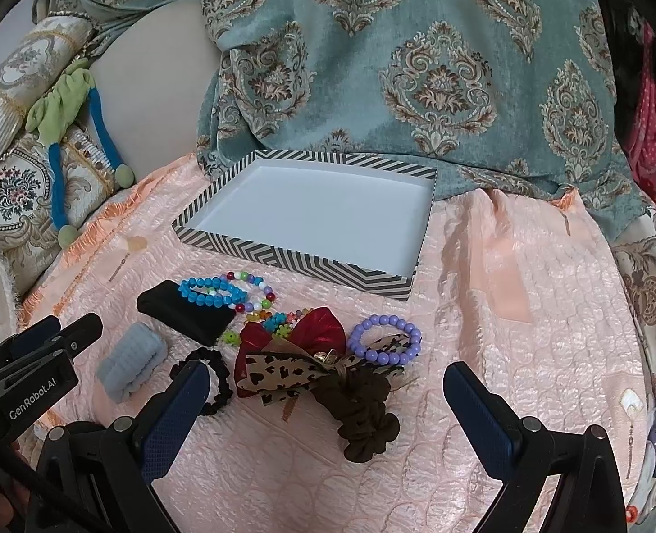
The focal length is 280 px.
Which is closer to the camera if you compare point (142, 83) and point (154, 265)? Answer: point (154, 265)
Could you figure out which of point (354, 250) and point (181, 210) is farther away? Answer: point (181, 210)
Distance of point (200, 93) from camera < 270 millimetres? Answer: nope
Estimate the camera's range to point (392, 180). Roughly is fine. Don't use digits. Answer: four hundred fifteen millimetres
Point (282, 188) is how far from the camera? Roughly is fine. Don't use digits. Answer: four hundred thirty-four millimetres
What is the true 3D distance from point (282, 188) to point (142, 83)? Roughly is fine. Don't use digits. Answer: five hundred thirty-five millimetres
